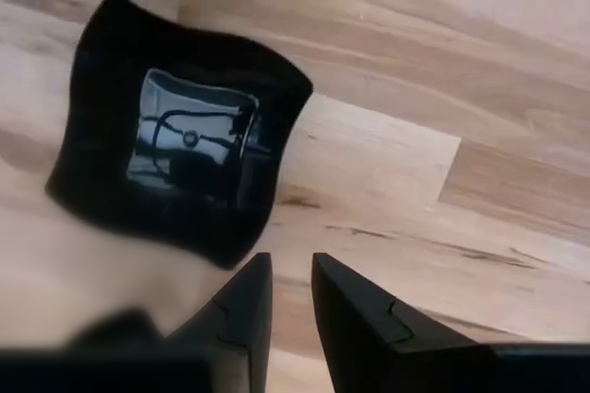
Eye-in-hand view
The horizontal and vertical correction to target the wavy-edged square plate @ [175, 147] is 5.1 centimetres to the left and 2.0 centimetres up.
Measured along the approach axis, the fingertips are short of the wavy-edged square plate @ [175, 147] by 7.6 centimetres.
